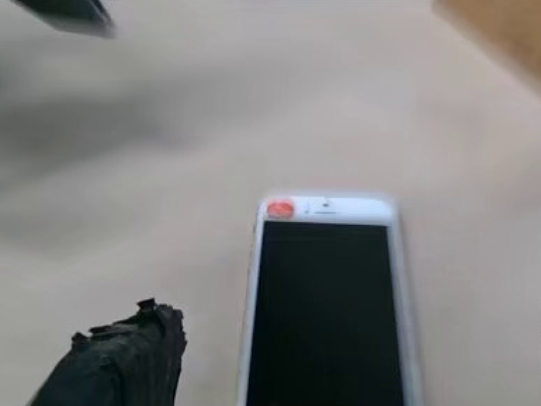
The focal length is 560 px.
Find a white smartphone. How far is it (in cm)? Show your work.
Location: (364, 389)
Edge pixels: (243, 338), (413, 338)
Size in the image = 413 - 243 = 170 px
True size ≈ 5.5 cm
Depth = focal length * true size / size in the image = 560 * 5.5 / 170 = 18.1 cm
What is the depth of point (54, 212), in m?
0.220
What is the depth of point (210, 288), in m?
0.200
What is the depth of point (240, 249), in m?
0.213
